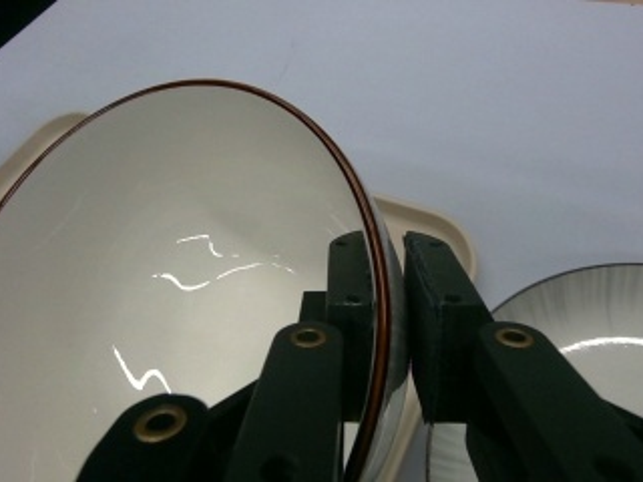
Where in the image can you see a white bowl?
(165, 292)

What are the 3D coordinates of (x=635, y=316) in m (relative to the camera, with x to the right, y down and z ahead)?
(0.141, 0.034, 0.186)

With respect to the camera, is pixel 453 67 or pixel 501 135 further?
pixel 453 67

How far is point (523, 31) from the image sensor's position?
315 mm

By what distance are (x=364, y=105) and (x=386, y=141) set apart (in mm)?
41

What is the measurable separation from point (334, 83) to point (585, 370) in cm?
25.7

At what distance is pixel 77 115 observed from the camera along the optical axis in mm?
383

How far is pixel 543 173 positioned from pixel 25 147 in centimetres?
39.8

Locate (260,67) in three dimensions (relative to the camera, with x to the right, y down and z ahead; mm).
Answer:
(-51, -147, 371)

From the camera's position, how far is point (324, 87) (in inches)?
13.28

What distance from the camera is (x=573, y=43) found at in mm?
297

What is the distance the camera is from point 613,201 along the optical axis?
22.8 cm

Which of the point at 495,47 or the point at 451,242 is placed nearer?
the point at 451,242

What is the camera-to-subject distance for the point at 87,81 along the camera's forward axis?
0.43 metres

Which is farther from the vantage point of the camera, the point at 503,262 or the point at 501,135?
the point at 501,135

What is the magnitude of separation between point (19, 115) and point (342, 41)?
311 millimetres

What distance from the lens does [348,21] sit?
376 millimetres

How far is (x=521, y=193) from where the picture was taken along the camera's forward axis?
0.25 meters
